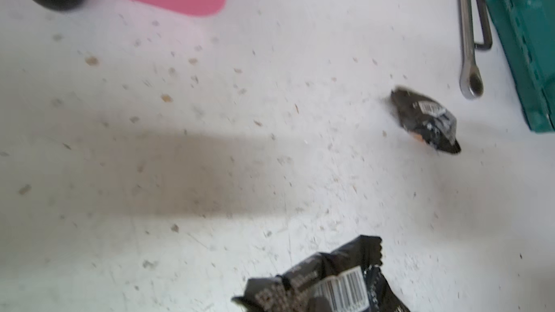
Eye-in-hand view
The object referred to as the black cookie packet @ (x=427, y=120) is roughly 7 centimetres long.
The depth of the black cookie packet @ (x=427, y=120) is 25 centimetres.
